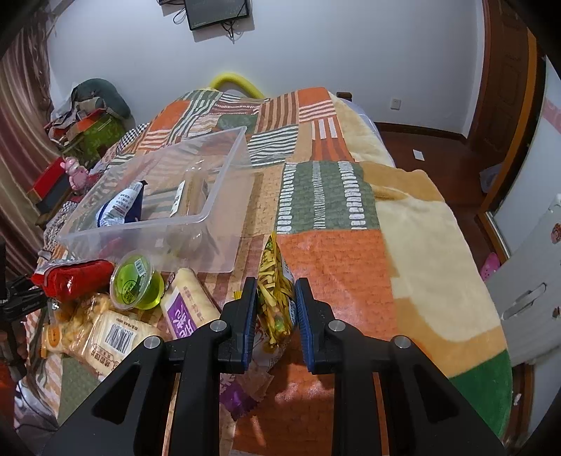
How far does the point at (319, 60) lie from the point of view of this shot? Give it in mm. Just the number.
1095
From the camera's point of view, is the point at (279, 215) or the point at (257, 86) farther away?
point at (257, 86)
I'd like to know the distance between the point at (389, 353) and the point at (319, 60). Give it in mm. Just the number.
1615
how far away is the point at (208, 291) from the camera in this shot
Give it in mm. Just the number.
176
